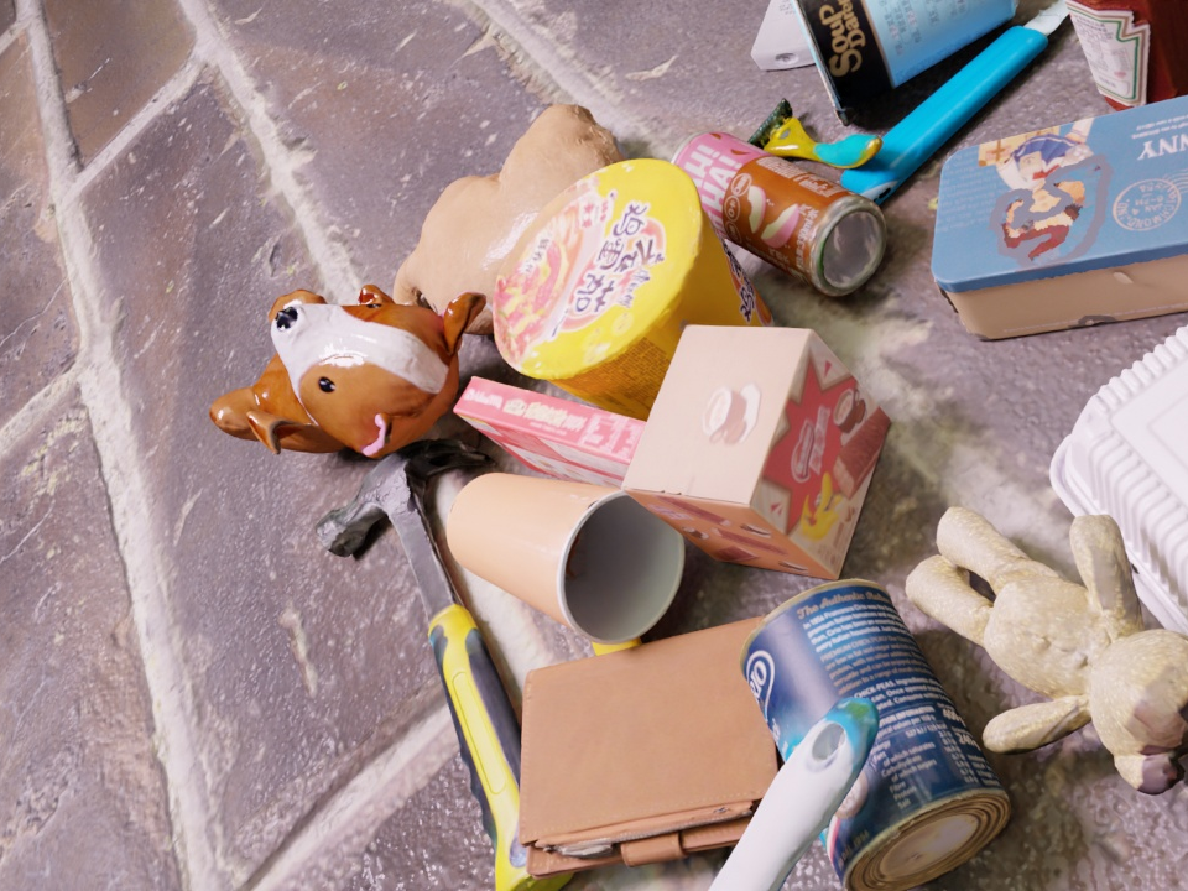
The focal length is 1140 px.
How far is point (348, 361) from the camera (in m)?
0.68
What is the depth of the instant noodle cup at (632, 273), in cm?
63.9
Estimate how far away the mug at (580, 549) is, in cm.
59.9
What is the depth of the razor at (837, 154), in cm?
67.9
